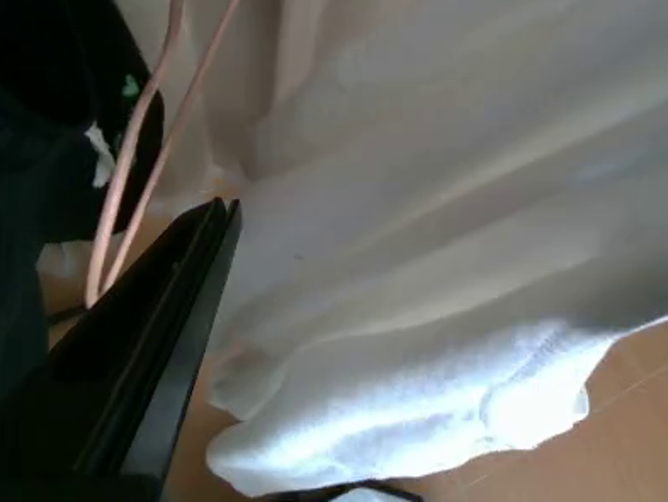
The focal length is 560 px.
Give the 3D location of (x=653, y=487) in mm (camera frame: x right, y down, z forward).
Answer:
(774, 575, 1271)

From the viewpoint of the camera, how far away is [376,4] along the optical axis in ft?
2.627

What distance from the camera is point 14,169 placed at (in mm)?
298

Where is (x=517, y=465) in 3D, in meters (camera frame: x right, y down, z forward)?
(0.420, 0.489, 1.237)

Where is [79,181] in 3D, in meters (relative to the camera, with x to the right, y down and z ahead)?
(-0.201, -0.056, 0.467)

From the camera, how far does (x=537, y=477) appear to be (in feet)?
4.063

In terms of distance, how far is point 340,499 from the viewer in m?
0.913

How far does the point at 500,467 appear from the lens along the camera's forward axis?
1230 mm

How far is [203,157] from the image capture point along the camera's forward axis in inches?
46.19

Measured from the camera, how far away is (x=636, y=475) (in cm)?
127.4

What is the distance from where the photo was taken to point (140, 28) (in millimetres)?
666

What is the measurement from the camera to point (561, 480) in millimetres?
1245
